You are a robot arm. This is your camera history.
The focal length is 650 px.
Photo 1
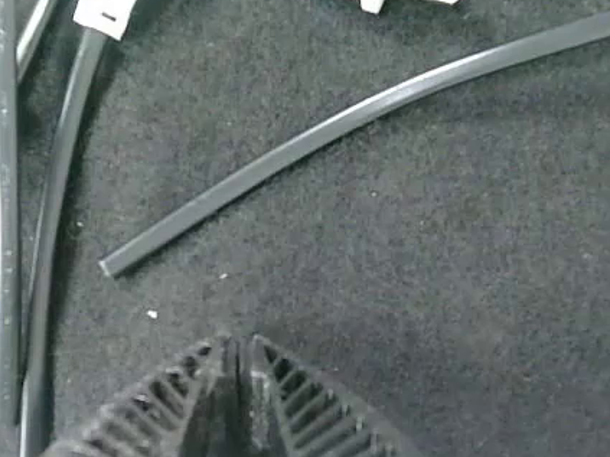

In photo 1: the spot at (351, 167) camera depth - 6 in
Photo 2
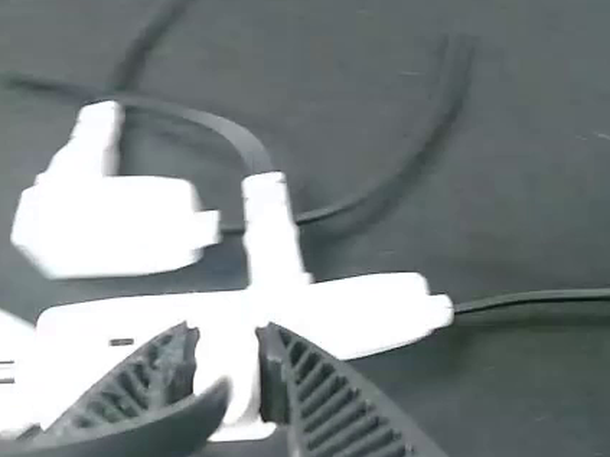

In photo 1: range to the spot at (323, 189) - 6 in
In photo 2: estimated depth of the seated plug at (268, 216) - 8 in
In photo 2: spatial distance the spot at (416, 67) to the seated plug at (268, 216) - 4 in
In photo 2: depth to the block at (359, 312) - 7 in
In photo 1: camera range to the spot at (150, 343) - 5 in
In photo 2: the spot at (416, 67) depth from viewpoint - 10 in
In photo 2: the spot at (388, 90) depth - 10 in
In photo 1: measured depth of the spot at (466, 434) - 5 in
